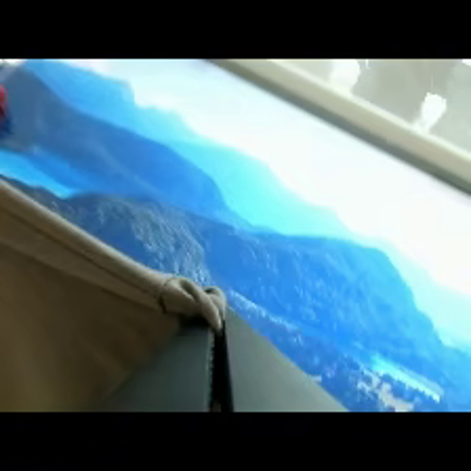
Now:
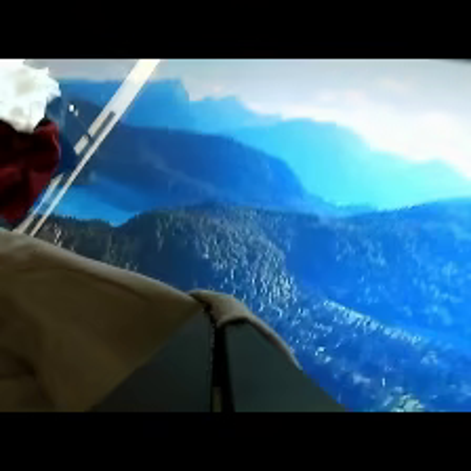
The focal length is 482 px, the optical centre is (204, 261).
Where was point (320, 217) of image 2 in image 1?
[234, 228]
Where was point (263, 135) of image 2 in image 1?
[195, 153]
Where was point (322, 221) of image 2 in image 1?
[236, 231]
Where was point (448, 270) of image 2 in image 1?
[318, 285]
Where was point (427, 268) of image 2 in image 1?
[305, 280]
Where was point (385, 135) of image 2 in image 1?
[285, 179]
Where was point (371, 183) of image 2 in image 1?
[272, 212]
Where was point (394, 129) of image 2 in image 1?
[291, 176]
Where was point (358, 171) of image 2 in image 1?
[264, 200]
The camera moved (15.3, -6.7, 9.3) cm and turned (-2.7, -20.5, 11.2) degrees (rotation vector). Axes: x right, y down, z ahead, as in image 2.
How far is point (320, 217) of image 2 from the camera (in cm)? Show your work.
Match in image 1: (234, 228)
Lens distortion: small
With the camera's turn undone = (234, 228) rotated by (2.7, 20.5, -11.2) degrees = (408, 177)
Disparity in x = 408 − 320 = 88 px
Pixels from centre = 408 − 204 = 204 px
Depth = (focal length × move right − pixels from centre × move ahead) ÷ disparity = (482 × 15.3 − 204 × 9.3) ÷ 88 = (7374.6 − 1897.2) ÷ 88 = 5477.4 ÷ 88 = 62.2 cm
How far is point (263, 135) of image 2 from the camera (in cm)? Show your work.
Match in image 1: (195, 153)
Lens distortion: small
With the camera's turn undone = (195, 153) rotated by (2.7, 20.5, -11.2) degrees = (348, 109)
Disparity in x = 348 − 263 = 85 px
Pixels from centre = 348 − 204 = 144 px
Depth = (focal length × move right − pixels from centre × move ahead) ÷ disparity = (482 × 15.3 − 144 × 9.3) ÷ 85 = (7374.6 − 1339.2) ÷ 85 = 6035.4 ÷ 85 = 71.0 cm
